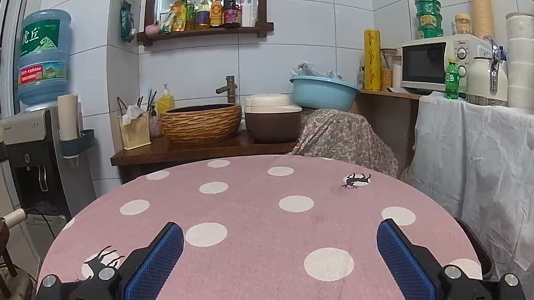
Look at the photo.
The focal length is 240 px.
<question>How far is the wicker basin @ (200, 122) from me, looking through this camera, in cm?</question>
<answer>91 centimeters</answer>
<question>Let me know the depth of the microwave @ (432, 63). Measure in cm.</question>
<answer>86 centimeters</answer>
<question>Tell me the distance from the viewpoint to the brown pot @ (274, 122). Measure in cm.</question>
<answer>92 centimeters</answer>
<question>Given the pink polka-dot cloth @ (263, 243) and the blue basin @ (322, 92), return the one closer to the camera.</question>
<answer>the pink polka-dot cloth</answer>
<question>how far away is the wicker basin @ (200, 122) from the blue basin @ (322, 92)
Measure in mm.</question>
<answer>540 millimeters</answer>
